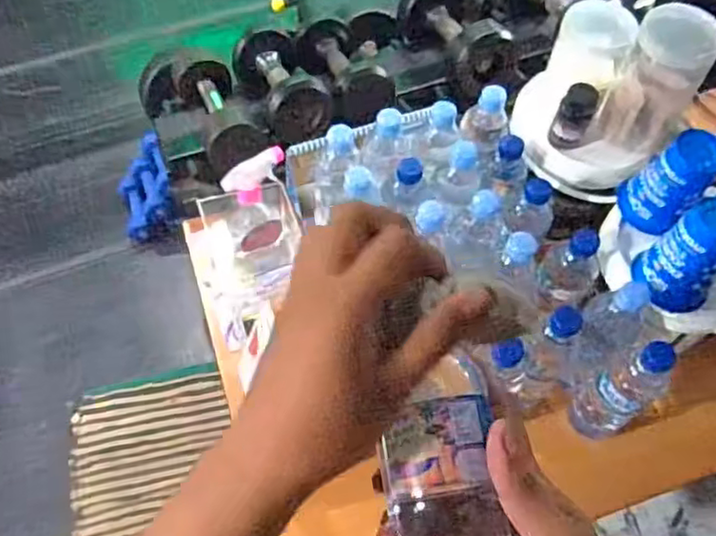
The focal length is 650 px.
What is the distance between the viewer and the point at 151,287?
6.652 ft

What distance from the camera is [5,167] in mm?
2203

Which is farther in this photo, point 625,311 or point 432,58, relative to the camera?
point 432,58

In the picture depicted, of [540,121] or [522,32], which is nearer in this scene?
[540,121]

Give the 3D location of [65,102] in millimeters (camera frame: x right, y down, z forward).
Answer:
(-1007, -570, 2240)

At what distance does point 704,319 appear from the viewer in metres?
0.78

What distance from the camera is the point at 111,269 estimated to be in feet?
6.58

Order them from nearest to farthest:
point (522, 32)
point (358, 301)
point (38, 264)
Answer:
point (358, 301) < point (522, 32) < point (38, 264)

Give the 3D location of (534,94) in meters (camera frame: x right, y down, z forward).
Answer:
(0.246, -0.241, 0.905)

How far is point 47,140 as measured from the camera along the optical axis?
2.24 metres

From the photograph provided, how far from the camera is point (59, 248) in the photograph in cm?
220.9

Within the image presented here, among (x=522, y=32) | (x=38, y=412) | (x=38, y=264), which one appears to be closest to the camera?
(x=522, y=32)

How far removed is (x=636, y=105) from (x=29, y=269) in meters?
1.97

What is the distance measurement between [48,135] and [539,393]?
6.490 ft

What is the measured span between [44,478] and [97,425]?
30.7 centimetres

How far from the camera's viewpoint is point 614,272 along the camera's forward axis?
0.80 meters

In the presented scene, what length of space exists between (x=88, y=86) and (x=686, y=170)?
2060 mm

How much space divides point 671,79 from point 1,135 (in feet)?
6.96

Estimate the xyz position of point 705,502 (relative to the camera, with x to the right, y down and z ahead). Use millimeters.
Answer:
(889, 601, 1667)

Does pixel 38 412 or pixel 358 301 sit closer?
pixel 358 301

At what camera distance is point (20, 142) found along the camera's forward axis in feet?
7.24

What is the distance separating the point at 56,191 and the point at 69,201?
0.05m

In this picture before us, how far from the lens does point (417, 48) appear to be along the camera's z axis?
1210 mm
